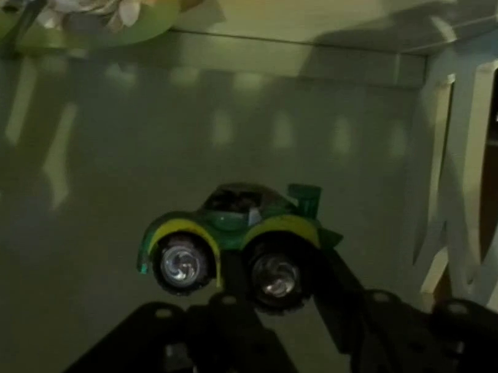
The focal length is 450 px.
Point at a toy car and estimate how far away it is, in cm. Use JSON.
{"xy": [249, 221], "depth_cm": 17.2}
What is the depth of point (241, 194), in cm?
18.3
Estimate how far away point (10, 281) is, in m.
0.32
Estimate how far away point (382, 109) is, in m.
0.33
